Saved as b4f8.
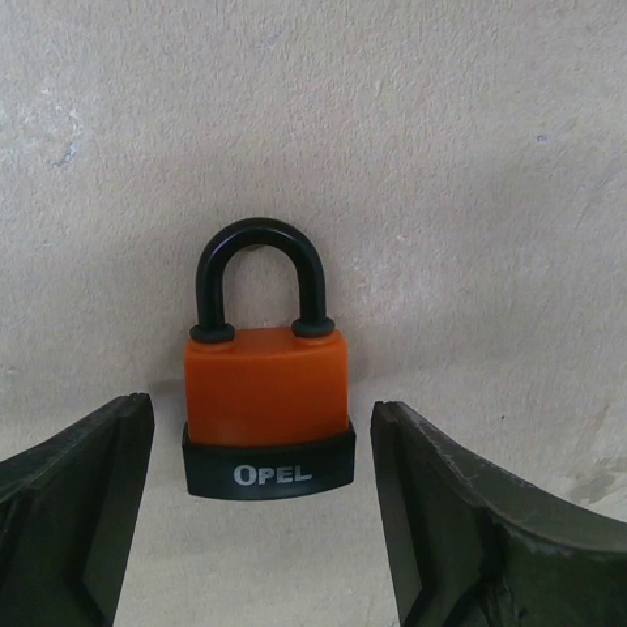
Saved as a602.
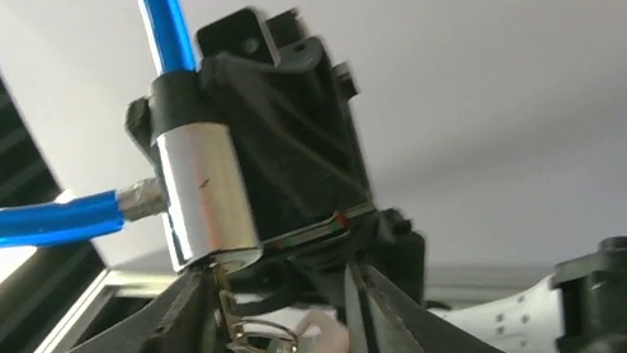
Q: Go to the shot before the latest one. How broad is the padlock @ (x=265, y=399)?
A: 4.1 cm
